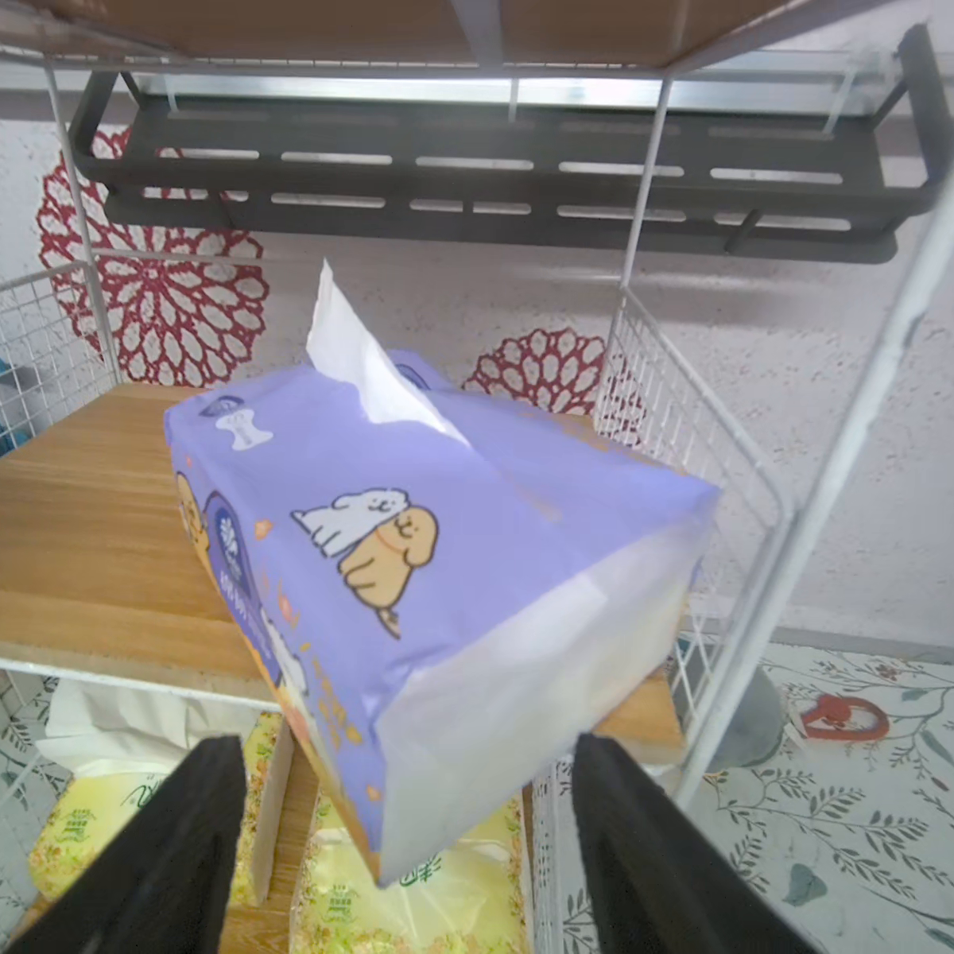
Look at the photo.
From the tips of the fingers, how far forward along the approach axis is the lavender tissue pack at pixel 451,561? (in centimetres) 3.6
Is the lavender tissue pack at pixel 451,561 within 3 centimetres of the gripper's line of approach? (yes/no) Yes
